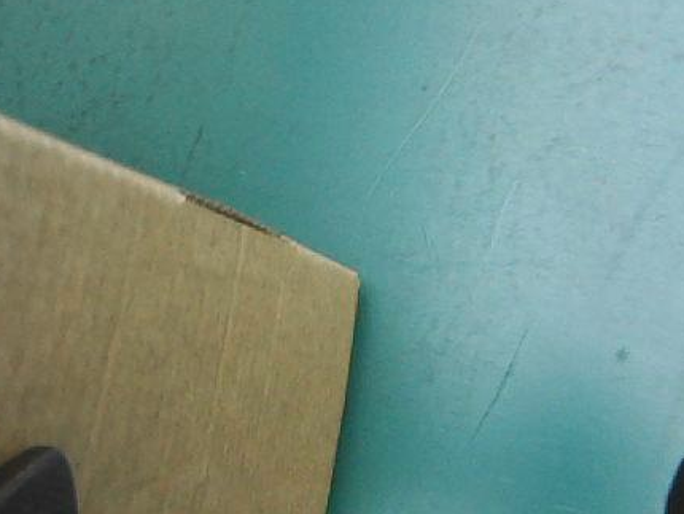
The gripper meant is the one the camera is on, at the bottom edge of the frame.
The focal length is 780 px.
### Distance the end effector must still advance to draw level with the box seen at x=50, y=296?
0.8 centimeters.

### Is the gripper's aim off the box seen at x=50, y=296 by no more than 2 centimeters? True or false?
False.

